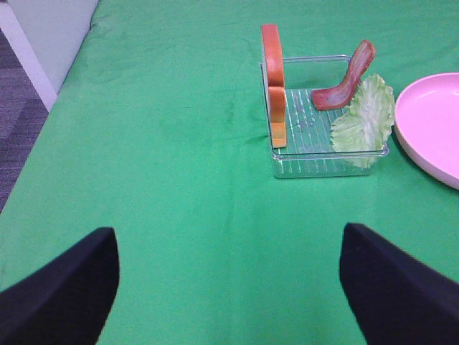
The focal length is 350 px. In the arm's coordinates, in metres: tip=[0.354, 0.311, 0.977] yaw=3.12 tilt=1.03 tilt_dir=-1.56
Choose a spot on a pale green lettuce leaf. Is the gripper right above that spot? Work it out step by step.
Pale green lettuce leaf: pixel (363, 127)
Where the gripper would land: below the image
Error right in the image ≈ 0.171 m
Error up in the image ≈ 0.265 m
Image right, in the arm's axes = (cos(yaw), sin(yaw)) = (cos(3.12), sin(3.12)) = (-1.000, 0.022)
Image up, in the arm's axes = (-sin(yaw), cos(yaw)) = (-0.022, -1.000)
Move = error right * image right + error up * image up = 0.171 * (-1.000, 0.022) + 0.265 * (-0.022, -1.000) = (-0.177, -0.261) m
Target = tip + move = (0.354, 0.311) + (-0.177, -0.261) = (0.177, 0.050) m
Length of the move = sqrt((-0.177)^2 + (-0.261)^2) = 0.315 m
Lined up (within 0.02 m)? 0.315 >= 0.02, so no
